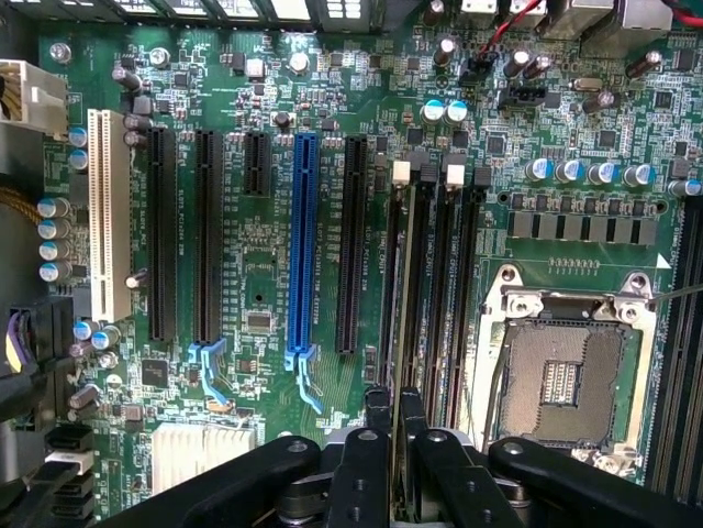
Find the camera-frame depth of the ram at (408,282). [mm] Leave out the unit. 181
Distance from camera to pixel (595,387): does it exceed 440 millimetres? No.
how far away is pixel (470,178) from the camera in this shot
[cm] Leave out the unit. 17.6
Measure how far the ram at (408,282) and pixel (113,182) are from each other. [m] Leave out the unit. 0.126
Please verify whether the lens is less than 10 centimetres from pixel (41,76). No.
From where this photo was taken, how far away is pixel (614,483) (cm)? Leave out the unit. 8.6
